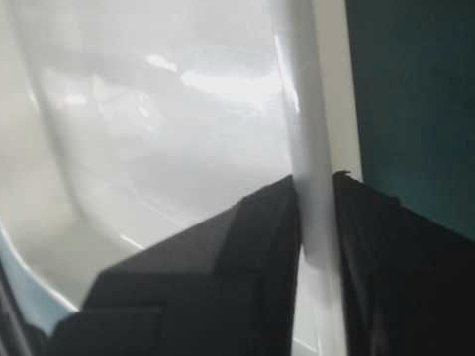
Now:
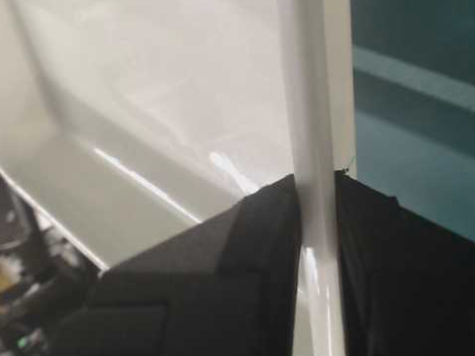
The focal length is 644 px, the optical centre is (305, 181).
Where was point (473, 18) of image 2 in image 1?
hidden
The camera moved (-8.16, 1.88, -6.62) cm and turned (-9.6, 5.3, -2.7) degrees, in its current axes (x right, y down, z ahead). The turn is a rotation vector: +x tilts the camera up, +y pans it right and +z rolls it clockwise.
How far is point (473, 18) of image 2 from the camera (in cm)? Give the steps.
In image 1: hidden, so can't triangulate
Depth ≈ 25.8 cm
